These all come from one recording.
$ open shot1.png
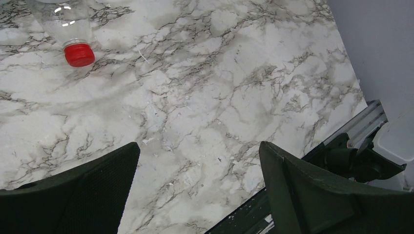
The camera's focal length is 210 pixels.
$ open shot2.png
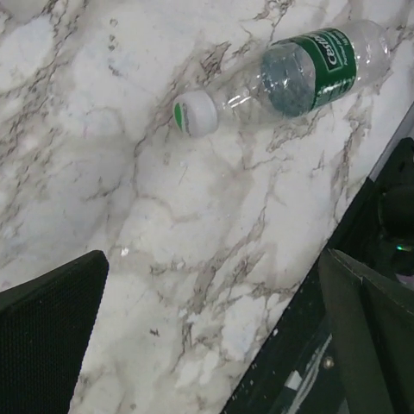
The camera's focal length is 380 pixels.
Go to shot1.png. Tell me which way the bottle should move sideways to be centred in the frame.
right
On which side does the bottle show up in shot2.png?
right
